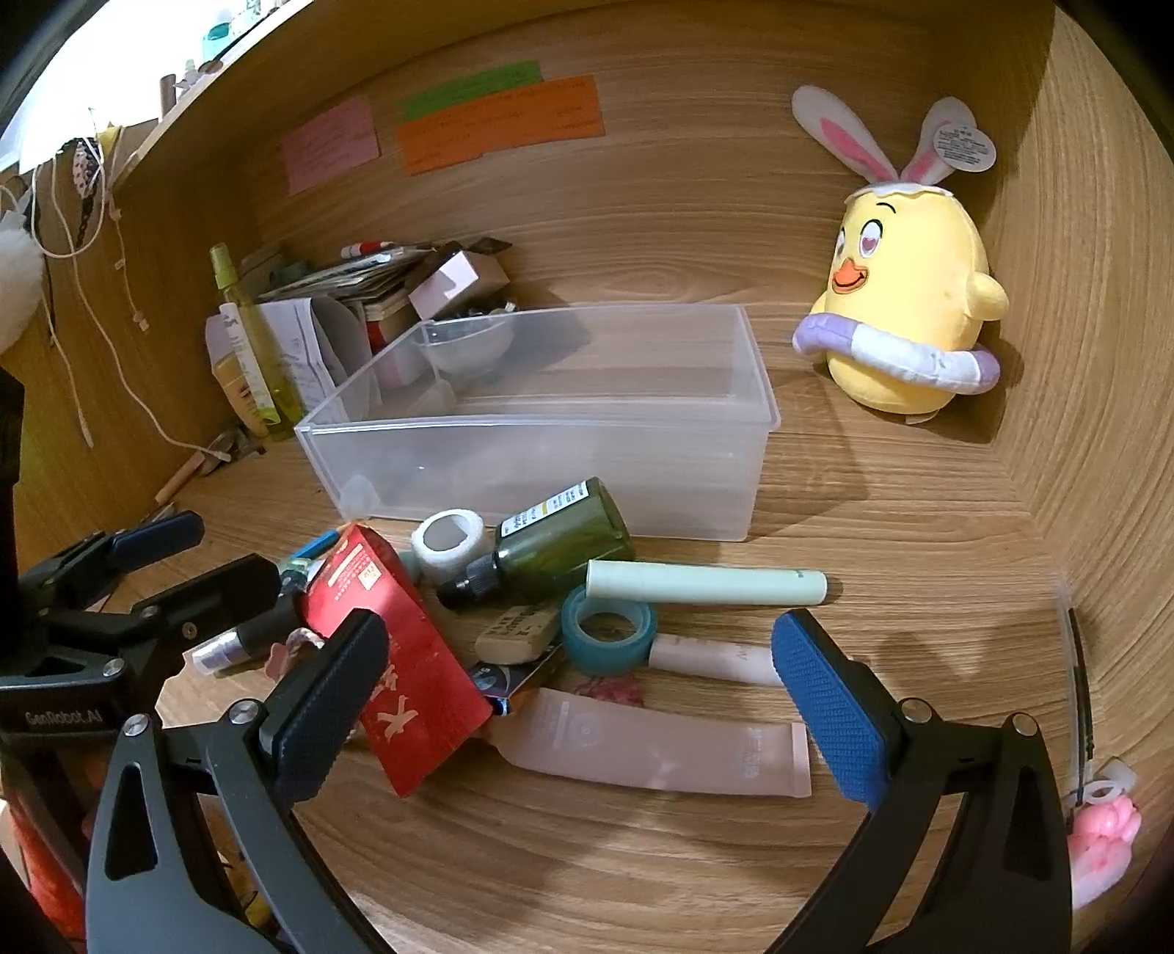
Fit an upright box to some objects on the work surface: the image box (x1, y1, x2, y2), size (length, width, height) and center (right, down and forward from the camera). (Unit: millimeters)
1. teal tape roll: [561, 586, 657, 677]; [37, 33, 21]; [9, 65, 179] mm
2. beige eraser: [475, 605, 561, 666]; [34, 24, 26]; [-25, 68, 178] mm
3. green bottle: [437, 477, 635, 610]; [88, 23, 50]; [-26, 40, 193] mm

